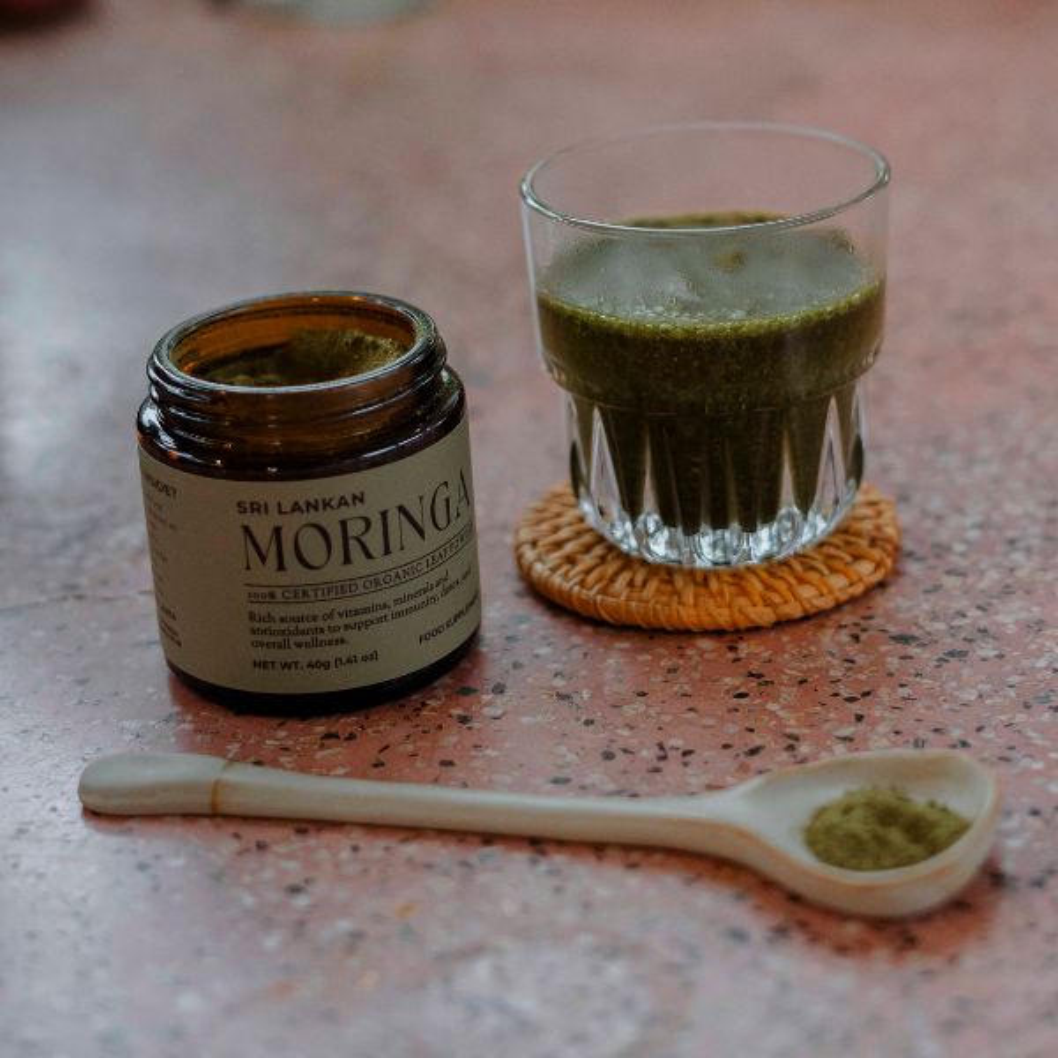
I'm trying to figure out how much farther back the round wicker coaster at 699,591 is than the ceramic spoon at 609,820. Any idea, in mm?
Estimated 77 mm.
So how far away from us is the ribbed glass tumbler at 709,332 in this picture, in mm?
Roughly 526 mm from the viewpoint.
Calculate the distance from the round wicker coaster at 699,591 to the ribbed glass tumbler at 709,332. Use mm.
I'd say 59 mm.
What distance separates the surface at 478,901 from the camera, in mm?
Roughly 464 mm.
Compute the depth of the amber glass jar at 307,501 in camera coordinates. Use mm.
495 mm or so.
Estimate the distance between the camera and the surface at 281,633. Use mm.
About 507 mm.
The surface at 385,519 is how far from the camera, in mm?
The depth is 502 mm.
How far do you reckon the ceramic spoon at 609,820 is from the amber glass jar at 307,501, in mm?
84 mm or so.
